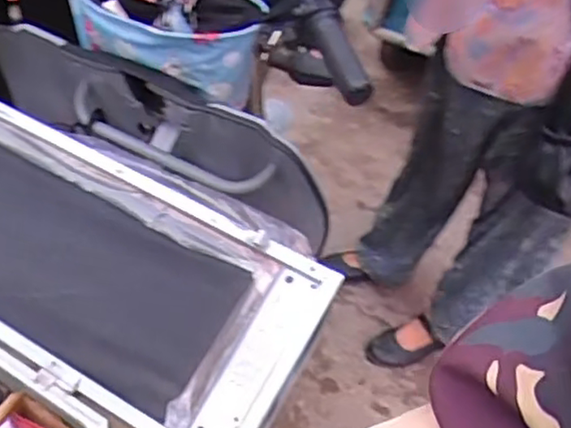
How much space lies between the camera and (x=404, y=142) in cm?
218.8

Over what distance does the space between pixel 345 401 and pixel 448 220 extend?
463 millimetres

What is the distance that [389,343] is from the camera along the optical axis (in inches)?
62.89

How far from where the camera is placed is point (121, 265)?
2.891 ft

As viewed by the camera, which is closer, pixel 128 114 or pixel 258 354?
pixel 258 354

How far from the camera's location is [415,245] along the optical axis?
1.57 metres

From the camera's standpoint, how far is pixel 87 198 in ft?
2.98

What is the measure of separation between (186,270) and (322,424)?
722mm

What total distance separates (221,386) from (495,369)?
517 millimetres

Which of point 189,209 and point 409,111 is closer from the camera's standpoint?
point 189,209

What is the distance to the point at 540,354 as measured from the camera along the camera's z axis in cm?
35.0

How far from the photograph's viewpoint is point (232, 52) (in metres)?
0.85

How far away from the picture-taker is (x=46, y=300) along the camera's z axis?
2.854 ft

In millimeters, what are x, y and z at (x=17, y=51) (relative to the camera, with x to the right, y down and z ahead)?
(-449, -275, 1045)

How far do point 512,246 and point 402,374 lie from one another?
1.434ft

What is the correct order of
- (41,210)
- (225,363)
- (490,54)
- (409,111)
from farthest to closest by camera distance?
(409,111), (490,54), (41,210), (225,363)

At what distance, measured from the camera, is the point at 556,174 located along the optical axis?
1024 mm

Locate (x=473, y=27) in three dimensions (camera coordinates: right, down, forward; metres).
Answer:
(0.260, -0.264, 0.995)

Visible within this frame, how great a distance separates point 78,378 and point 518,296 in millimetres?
600

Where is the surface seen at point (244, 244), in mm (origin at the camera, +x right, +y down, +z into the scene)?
(-56, 40, 868)

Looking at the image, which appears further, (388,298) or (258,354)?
(388,298)

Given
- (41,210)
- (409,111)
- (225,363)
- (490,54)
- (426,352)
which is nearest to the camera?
(225,363)

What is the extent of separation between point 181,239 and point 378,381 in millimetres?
844
